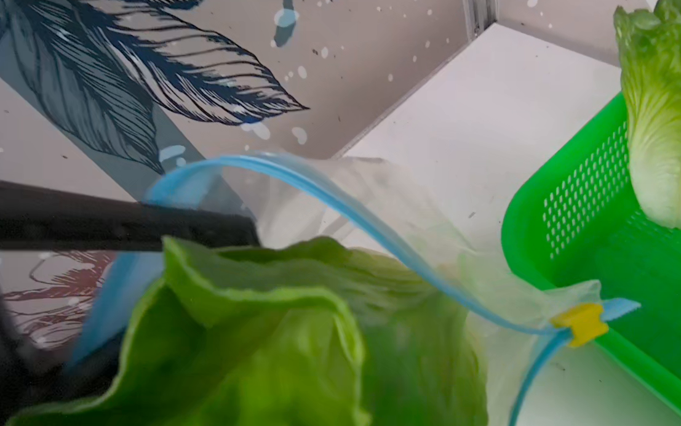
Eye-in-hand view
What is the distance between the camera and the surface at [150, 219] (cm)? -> 11.3 cm
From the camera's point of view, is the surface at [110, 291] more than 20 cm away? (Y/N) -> N
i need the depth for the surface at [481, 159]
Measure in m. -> 0.480 m
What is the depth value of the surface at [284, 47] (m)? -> 0.546 m
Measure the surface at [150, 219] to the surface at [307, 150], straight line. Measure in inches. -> 20.5 in
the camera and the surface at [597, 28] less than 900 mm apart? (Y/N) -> Y
